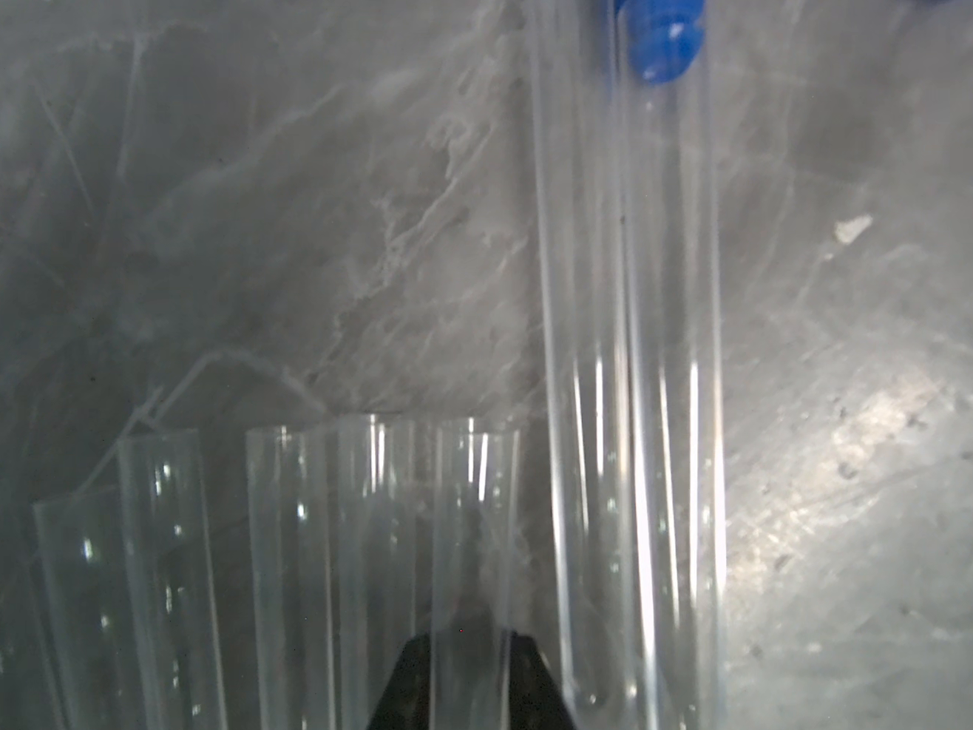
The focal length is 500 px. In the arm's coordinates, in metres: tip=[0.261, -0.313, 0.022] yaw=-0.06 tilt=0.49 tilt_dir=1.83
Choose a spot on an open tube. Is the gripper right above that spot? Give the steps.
Open tube: pixel (472, 518)
Spot straight below the gripper: (492, 636)
Offset right in the picture ≈ -0.003 m
Offset up in the picture ≈ 0.023 m
Picture right, in the arm's axes = (cos(yaw), sin(yaw)) = (cos(-0.06), sin(-0.06)) = (0.998, -0.060)
Picture up, in the arm's axes = (-sin(yaw), cos(yaw)) = (0.060, 0.998)
Move = offset right × picture right + offset up × picture up = -0.003 × (0.998, -0.060) + 0.023 × (0.060, 0.998) = (-0.002, 0.023) m
New position = tip + move = (0.261, -0.313) + (-0.002, 0.023) = (0.259, -0.290) m
Distance to move = √((-0.002)² + 0.023²) = 0.023 m
Lined up (within 0.02 m)? 0.023 ≥ 0.02, so no
